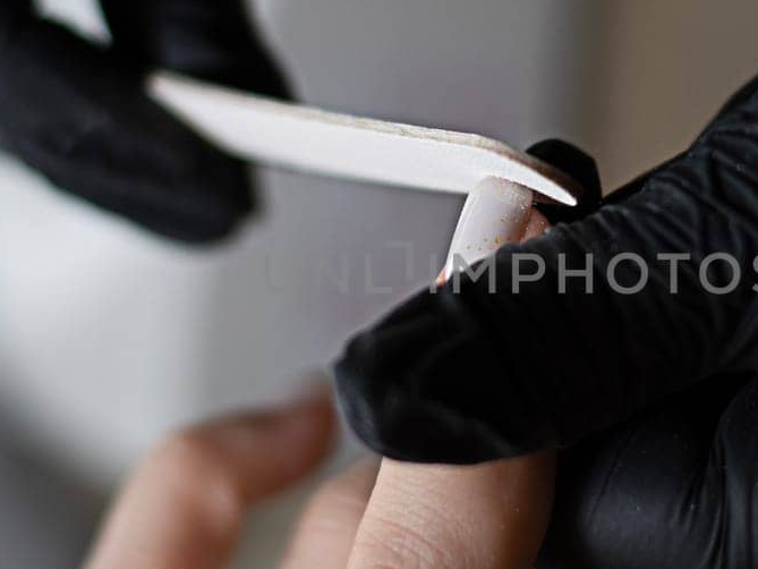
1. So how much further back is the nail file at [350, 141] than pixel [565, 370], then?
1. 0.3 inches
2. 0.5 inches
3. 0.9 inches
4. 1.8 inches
4.
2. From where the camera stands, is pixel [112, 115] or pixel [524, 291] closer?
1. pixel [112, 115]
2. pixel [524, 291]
2.
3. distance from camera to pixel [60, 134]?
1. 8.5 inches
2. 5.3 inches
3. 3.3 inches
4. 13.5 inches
4.
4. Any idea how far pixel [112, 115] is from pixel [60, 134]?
0.5 inches
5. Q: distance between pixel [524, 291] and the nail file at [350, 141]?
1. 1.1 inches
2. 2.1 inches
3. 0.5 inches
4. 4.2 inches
2.
